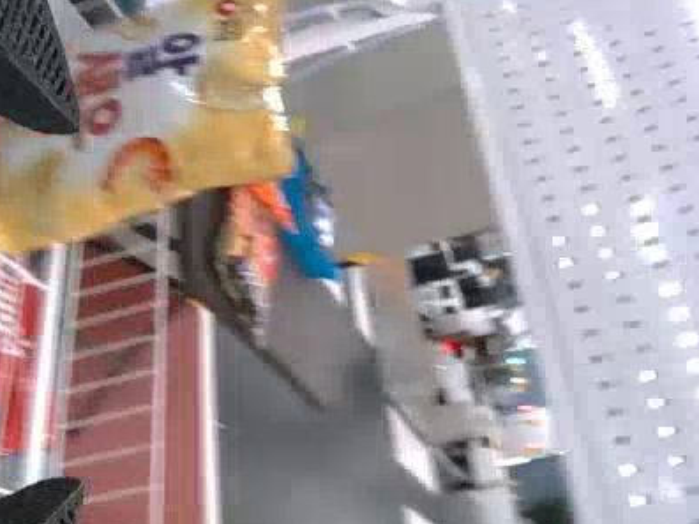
farther from lens, the surface at (500,487) or the surface at (530,283): surface at (500,487)
measured depth of the yellow bag at (163,103) (cm): 45
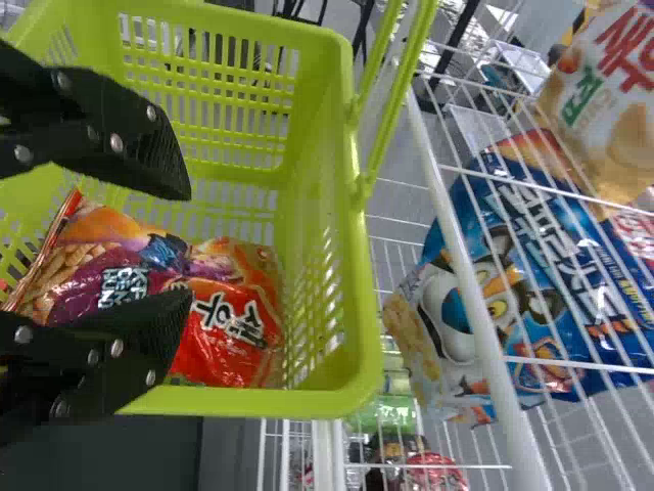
farther from lens, the surface at (529,285) or the surface at (418,430): surface at (418,430)
measured depth of the surface at (481,313) (cm): 23
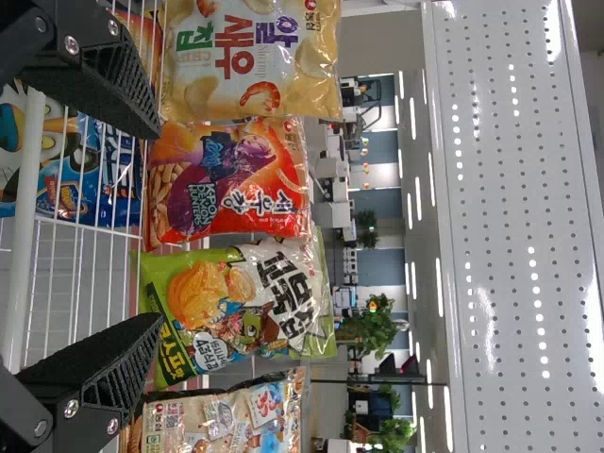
measured depth of the orange-red at (231,179) (cm): 43
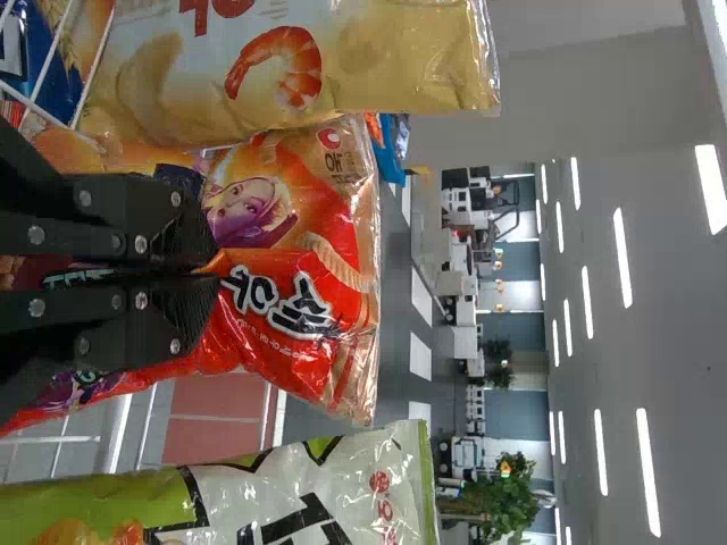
measured depth of the surface at (433,28) (cm): 19
